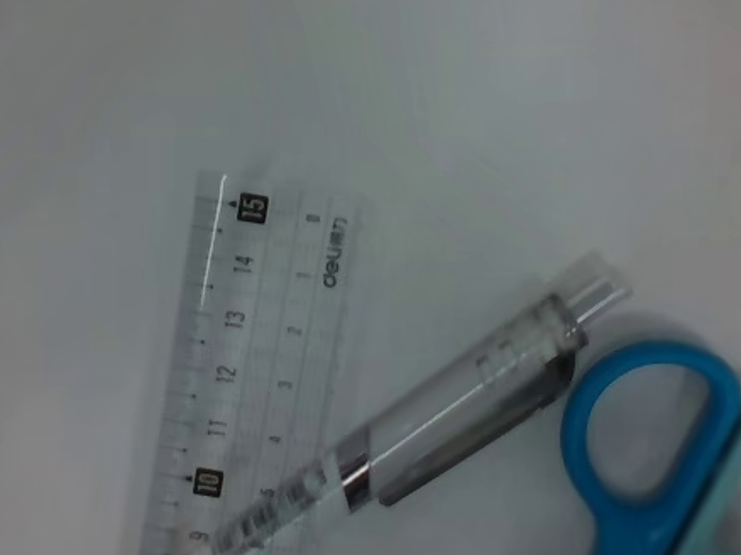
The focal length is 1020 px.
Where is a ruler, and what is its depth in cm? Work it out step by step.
Pixel: (271, 252)
Edge pixels: (165, 397), (326, 424)
Size in pixels = √((326 − 165)² + (424 − 397)²) = 163 px
Actual size ≈ 3.0 cm
Distance from the camera = focal length × actual size / size in pixels = 1020 × 3.0 / 163 = 18.8 cm
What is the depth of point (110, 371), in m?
0.197
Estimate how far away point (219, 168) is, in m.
0.194
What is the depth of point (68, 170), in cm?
19.9
